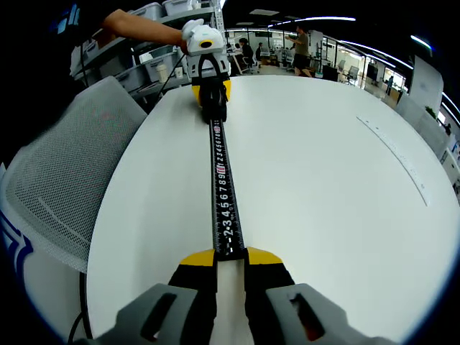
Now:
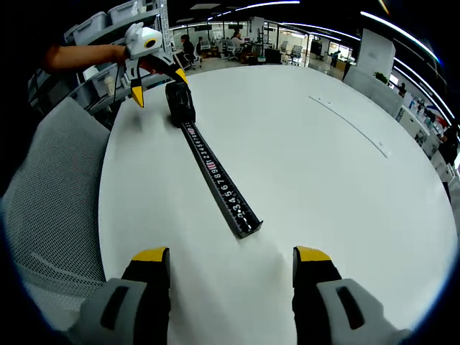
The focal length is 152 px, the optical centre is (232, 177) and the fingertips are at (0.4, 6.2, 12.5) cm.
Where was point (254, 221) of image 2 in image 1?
[239, 246]
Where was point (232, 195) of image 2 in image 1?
[228, 208]
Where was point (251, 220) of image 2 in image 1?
[236, 243]
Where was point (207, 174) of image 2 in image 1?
[213, 177]
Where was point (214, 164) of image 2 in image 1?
[224, 169]
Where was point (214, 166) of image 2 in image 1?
[224, 171]
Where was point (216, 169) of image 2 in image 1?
[224, 175]
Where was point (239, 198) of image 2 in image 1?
[234, 214]
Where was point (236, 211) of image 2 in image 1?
[224, 227]
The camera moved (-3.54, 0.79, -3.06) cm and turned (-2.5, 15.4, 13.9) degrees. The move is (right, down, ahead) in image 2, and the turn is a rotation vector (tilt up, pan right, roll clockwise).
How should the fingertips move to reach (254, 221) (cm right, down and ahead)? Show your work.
In image 1: (239, 246)
Lens distortion: small
Corrected for the turn = (239, 246) rotated by (2.5, -15.4, -13.9) degrees = (214, 240)
Disparity in x = 214 - 254 = -40 px
Pixels from centre = 214 - 232 = -18 px
Depth = (focal length * move right - pixels from centre * move ahead) / disparity = (152 * (-3.54) - (-18) * (-3.06)) / (-40) = (-538.08 - 55.08) / (-40) = -593.16 / (-40) = 14.8 cm
Right of the camera = (x - centre x) * depth / focal length = (254 - 232) * 14.8 / 152 = 2.1 cm
Down from the camera = (y - centre y) * depth / focal length = (221 - 177) * 14.8 / 152 = 4.3 cm
Offset = (right, down, depth) - fingertips = (2.1, 4.3, 14.8) - (0.4, 6.2, 12.5) = (1.7, -1.9, 2.3) cm
Between the fingers? no
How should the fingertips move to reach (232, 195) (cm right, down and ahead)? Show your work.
In image 1: (228, 208)
Lens distortion: small
Corrected for the turn = (228, 208) rotated by (2.5, -15.4, -13.9) degrees = (194, 207)
Disparity in x = 194 - 232 = -38 px
Pixels from centre = 194 - 232 = -38 px
Depth = (focal length * move right - pixels from centre * move ahead) / disparity = (152 * (-3.54) - (-38) * (-3.06)) / (-38) = (-538.08 - 116.28) / (-38) = -654.36 / (-38) = 17.2 cm
Right of the camera = (x - centre x) * depth / focal length = (232 - 232) * 17.2 / 152 = 0.0 cm
Down from the camera = (y - centre y) * depth / focal length = (195 - 177) * 17.2 / 152 = 2.0 cm
Offset = (right, down, depth) - fingertips = (0.0, 2.0, 17.2) - (0.4, 6.2, 12.5) = (-0.4, -4.2, 4.7) cm
Between the fingers? no
